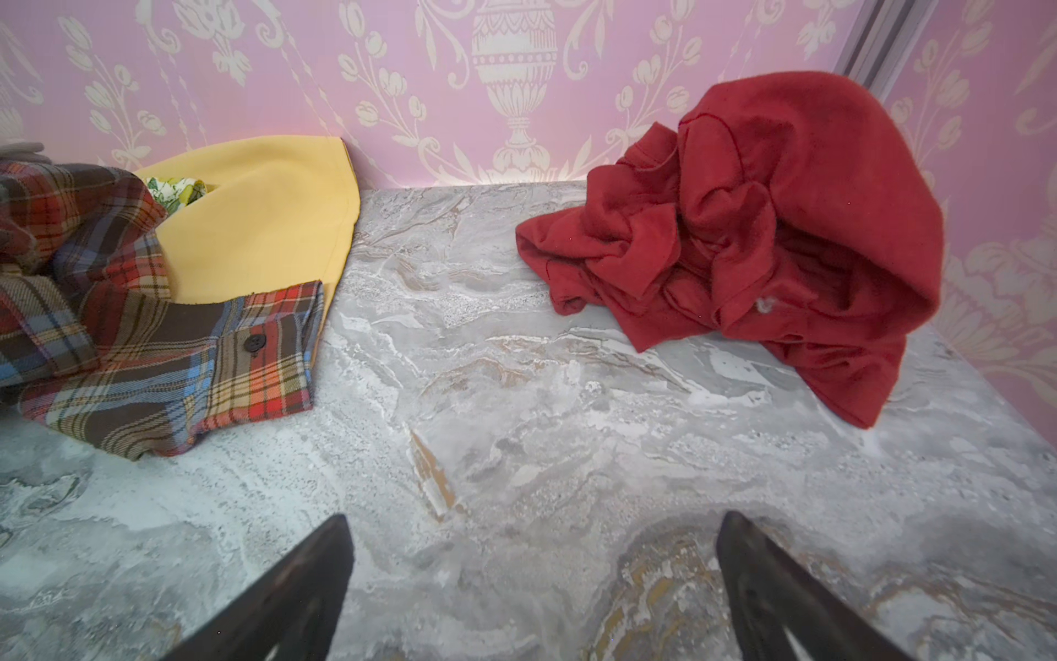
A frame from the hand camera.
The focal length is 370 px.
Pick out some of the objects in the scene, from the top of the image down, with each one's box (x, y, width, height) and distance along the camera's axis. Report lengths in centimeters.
red cloth: [516, 72, 427, 355]; 20.1 cm
yellow cloth: [136, 136, 224, 174]; 35.1 cm

